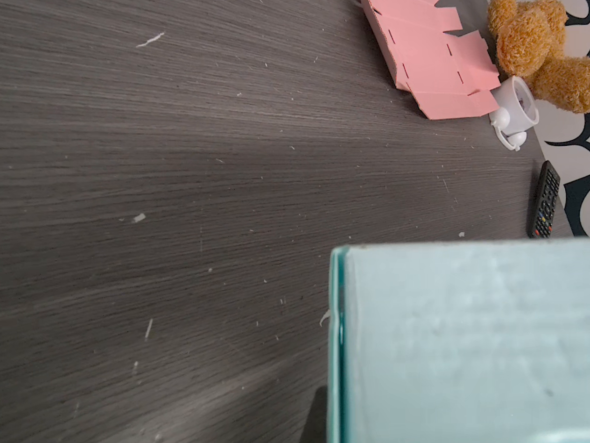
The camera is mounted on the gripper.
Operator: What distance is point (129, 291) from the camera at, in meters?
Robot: Approximately 0.18 meters.
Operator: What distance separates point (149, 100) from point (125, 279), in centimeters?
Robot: It comes to 11 centimeters.
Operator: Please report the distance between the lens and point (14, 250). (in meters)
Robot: 0.17 meters or so.
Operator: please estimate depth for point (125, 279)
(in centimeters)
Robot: 18 centimeters.
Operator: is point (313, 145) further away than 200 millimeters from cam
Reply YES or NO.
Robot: YES
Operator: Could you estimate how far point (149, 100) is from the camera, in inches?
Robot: Looks like 8 inches.
